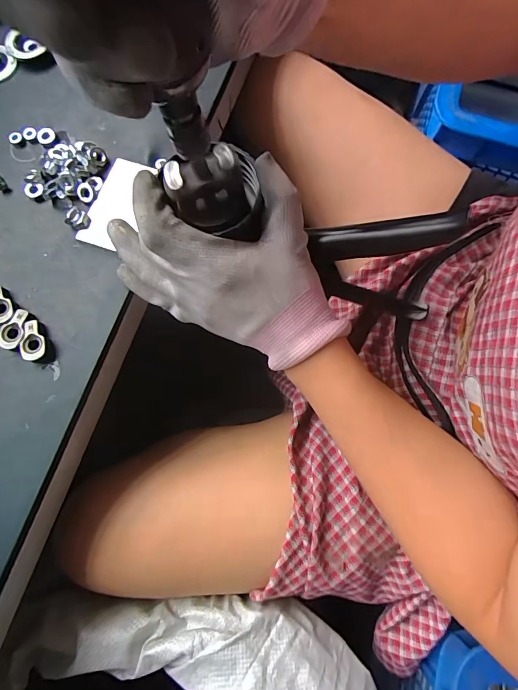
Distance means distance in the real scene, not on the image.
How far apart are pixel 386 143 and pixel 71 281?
1.060 ft

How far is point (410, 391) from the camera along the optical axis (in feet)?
0.970

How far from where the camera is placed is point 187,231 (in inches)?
8.04

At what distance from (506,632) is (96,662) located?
0.918ft

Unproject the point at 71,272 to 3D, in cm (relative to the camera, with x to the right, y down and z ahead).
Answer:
(-13.9, -5.4, 27.4)

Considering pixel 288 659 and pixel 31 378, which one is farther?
pixel 288 659

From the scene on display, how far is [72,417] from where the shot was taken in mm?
252

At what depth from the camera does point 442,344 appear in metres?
0.301

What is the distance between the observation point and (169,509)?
0.974ft

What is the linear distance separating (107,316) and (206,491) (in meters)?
0.164

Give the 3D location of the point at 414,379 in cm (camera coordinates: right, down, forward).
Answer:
(12.4, 2.8, 29.5)

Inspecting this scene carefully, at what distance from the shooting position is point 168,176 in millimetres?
203

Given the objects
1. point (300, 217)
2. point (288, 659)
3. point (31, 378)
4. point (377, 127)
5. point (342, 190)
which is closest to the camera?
point (300, 217)

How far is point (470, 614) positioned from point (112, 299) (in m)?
0.306

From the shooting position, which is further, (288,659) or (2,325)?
(288,659)

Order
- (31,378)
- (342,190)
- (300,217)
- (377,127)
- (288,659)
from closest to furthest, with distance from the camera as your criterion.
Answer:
(300,217)
(31,378)
(288,659)
(377,127)
(342,190)

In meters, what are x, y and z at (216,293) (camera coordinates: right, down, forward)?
(-0.025, -0.030, 0.219)

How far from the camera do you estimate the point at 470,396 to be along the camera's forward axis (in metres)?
0.227

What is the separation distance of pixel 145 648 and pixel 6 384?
22.6 centimetres

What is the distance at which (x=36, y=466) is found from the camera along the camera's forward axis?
243 mm

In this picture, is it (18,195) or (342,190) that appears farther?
(342,190)

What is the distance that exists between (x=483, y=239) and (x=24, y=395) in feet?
1.257

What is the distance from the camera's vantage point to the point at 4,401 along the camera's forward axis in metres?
0.252
